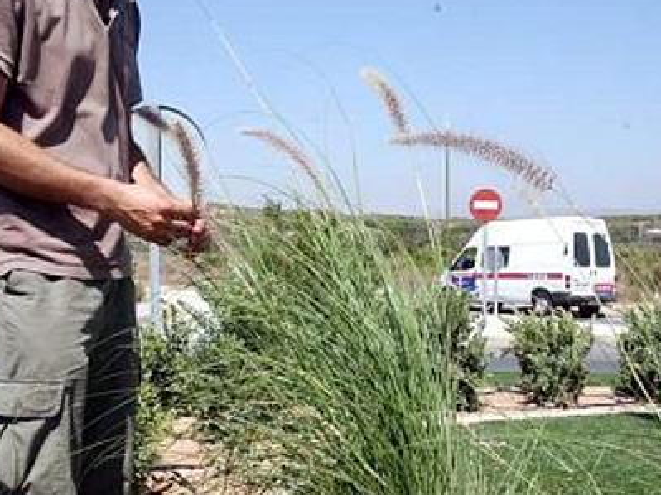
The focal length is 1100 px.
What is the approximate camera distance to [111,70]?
2.59 metres

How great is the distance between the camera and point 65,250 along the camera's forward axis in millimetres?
2382

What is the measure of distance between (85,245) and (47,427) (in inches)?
16.3

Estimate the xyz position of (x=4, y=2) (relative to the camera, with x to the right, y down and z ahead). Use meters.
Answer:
(-0.68, -0.51, 2.27)

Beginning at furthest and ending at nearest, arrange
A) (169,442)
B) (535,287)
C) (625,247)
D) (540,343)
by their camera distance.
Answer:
(535,287)
(540,343)
(169,442)
(625,247)

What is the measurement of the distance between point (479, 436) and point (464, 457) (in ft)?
2.04

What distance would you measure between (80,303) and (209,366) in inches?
26.5

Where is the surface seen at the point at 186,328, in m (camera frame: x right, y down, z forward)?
(-0.49, 0.28, 3.72)

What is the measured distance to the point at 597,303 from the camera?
2.44 metres

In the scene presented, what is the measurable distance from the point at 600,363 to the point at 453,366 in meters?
14.4

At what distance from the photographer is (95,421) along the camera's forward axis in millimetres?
2487

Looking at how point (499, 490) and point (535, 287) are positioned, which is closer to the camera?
point (499, 490)

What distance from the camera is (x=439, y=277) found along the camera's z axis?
2.78 meters

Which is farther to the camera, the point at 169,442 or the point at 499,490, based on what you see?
the point at 169,442

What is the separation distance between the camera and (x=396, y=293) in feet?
8.23

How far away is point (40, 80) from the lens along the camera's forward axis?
7.88 feet

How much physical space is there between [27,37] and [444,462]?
126 centimetres

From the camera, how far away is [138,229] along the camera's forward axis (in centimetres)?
231

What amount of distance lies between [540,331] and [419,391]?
8.78 meters

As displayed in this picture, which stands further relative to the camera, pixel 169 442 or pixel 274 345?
pixel 169 442

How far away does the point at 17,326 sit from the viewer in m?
2.30

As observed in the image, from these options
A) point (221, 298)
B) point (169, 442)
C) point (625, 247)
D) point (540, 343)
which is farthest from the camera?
point (540, 343)

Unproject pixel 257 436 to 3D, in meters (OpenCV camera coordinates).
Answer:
(-0.18, 0.46, 2.66)
